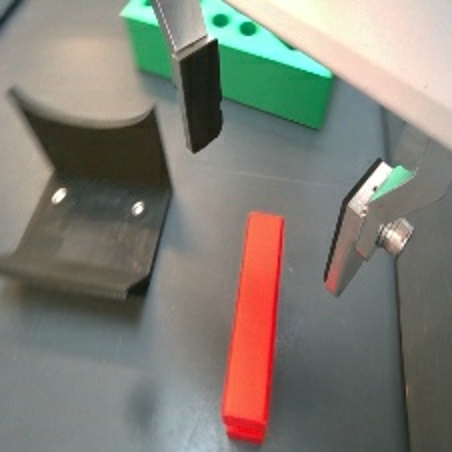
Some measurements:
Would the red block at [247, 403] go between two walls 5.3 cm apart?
yes
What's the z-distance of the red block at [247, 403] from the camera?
approximately 16.4 cm
